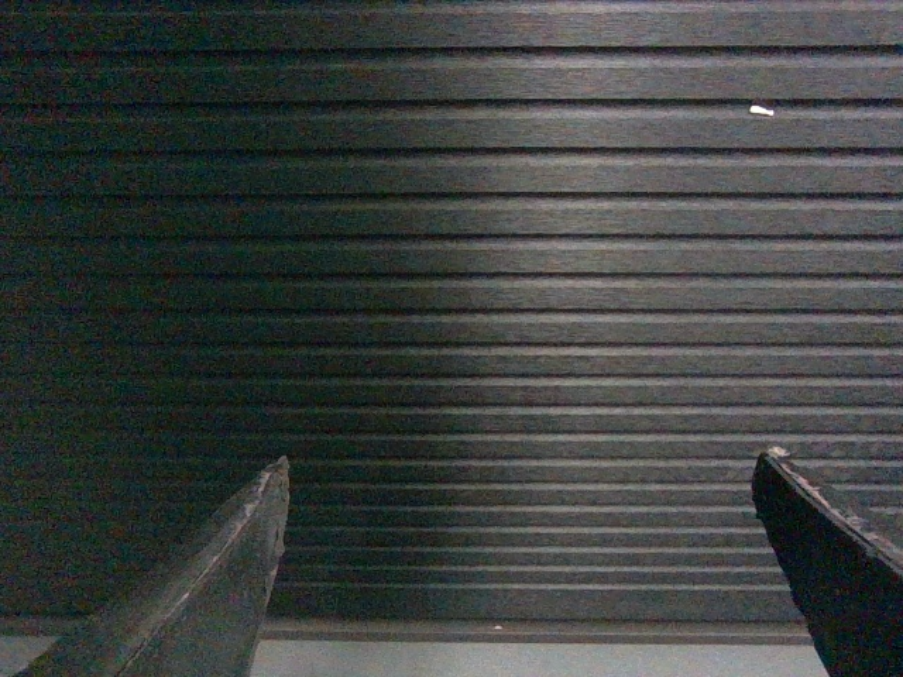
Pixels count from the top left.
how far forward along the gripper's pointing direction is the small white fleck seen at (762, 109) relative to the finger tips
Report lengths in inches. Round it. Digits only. 9
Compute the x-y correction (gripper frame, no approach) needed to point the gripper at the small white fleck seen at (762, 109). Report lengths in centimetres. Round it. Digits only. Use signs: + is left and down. [-13, -3]
